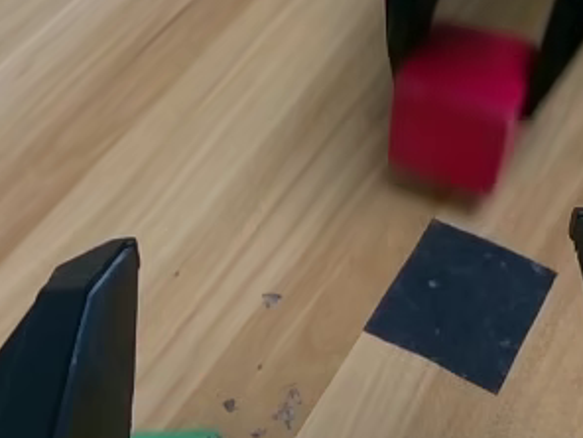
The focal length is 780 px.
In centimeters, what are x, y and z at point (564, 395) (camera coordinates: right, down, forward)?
(8.7, 5.6, 25.1)

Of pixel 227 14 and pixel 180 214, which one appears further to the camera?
pixel 227 14

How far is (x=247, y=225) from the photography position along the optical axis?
303 millimetres

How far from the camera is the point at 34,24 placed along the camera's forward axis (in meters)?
0.391

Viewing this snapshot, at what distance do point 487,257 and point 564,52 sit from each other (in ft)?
0.259

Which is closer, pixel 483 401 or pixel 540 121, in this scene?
pixel 483 401

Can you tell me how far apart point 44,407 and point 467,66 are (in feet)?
0.690

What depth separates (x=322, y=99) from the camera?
340mm

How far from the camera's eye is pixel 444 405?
9.94 inches

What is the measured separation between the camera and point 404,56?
0.264 metres

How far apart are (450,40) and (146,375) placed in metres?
0.155

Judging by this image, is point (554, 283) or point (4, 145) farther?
point (4, 145)

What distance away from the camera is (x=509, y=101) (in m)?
0.248

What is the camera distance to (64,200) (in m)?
0.319

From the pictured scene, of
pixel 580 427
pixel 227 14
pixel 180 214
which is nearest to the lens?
pixel 580 427

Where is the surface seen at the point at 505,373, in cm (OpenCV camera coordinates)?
(7.0, 5.1, 25.7)

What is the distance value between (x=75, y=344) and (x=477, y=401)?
0.189 m

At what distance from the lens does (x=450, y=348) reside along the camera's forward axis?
26.4cm

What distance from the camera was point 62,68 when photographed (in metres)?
0.369

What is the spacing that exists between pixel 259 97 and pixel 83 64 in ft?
0.298

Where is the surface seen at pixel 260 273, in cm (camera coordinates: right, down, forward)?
(-1.1, 2.0, 28.9)

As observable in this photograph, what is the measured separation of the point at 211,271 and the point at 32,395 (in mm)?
209

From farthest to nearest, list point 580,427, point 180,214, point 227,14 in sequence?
point 227,14 > point 180,214 > point 580,427
